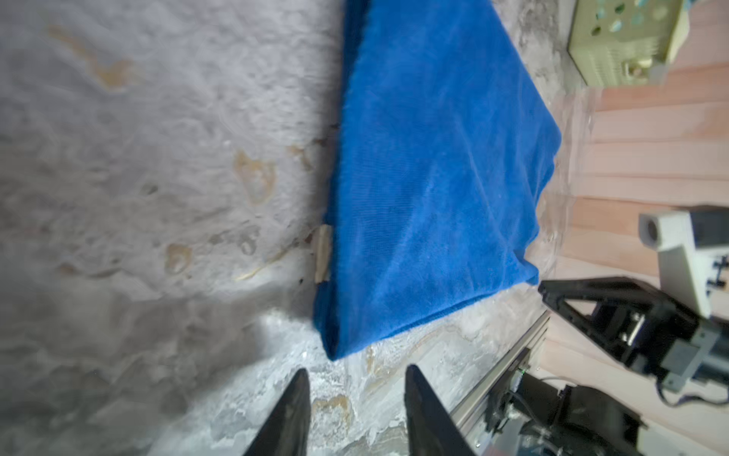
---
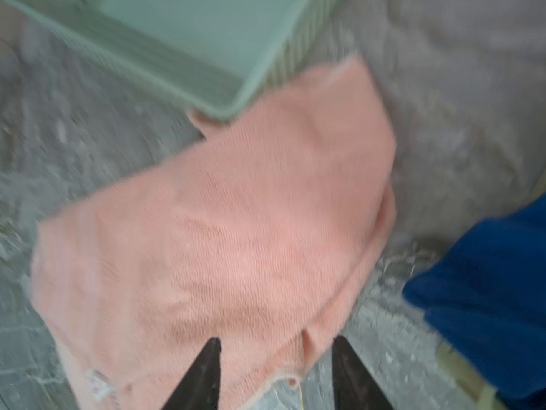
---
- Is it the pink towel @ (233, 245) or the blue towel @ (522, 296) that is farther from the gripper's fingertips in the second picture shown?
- The blue towel
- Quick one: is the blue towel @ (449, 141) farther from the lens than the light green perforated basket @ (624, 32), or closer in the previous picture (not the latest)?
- Closer
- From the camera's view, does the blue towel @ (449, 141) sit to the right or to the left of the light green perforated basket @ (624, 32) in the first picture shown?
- Left
